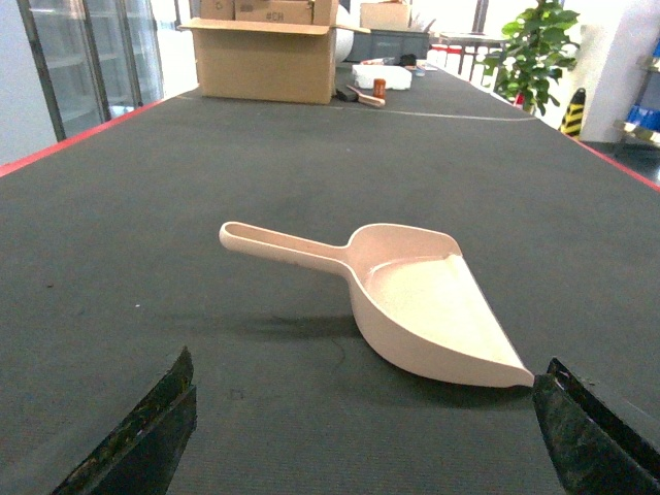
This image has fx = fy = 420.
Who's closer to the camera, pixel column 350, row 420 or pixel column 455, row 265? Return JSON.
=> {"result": "pixel column 350, row 420"}
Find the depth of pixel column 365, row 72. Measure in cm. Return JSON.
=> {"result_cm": 183.4}
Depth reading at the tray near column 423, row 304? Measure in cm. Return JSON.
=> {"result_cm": 44.5}
